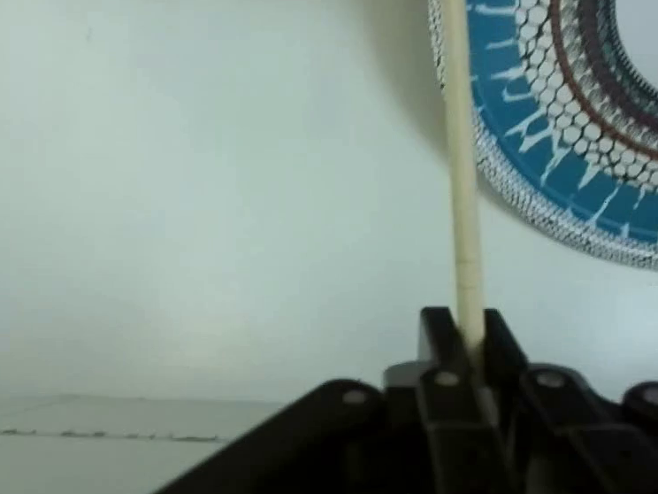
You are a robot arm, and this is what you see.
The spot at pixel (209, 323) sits 22 inches from the camera.
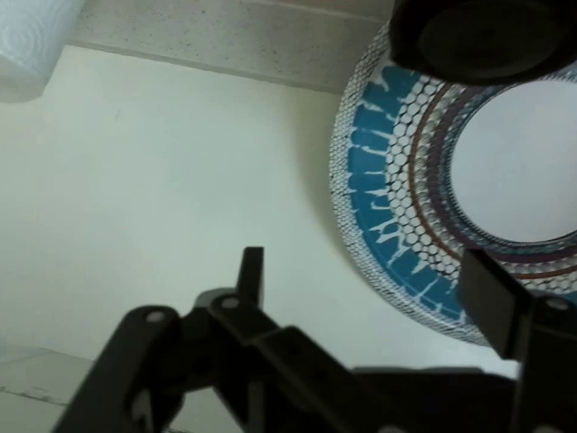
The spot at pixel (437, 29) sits 12 inches from the camera.
